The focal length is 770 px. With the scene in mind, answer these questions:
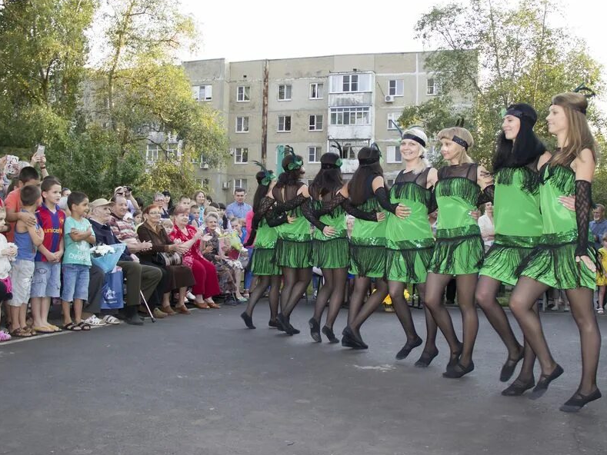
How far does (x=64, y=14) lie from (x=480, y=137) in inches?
784

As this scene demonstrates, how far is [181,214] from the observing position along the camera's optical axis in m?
13.7

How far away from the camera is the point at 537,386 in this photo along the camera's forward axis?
20.6 ft

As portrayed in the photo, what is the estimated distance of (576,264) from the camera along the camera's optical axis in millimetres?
5885

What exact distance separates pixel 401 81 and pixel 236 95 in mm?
14387

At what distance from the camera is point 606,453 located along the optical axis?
15.2 ft

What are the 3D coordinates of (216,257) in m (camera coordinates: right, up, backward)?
(-1.73, -0.59, -15.22)

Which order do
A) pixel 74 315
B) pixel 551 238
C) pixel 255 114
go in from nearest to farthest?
1. pixel 551 238
2. pixel 74 315
3. pixel 255 114

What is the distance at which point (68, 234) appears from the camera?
33.9ft

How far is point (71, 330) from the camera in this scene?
1024 cm

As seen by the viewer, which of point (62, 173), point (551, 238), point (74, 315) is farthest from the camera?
point (62, 173)

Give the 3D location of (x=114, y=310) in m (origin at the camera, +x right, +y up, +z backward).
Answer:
(-2.97, -1.30, -11.99)

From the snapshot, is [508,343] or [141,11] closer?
[508,343]

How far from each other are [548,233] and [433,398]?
5.30 ft

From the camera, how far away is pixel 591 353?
588cm

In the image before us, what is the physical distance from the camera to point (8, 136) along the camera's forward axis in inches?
1301

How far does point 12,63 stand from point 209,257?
21494 mm

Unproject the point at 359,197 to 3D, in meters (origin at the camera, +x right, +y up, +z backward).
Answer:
(0.63, 0.34, -8.61)

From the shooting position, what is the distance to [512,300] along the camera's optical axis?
6084mm

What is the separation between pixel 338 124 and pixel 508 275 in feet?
182

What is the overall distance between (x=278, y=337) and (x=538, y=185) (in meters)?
4.65

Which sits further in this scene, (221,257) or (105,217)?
(221,257)

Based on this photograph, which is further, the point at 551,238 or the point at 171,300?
the point at 171,300
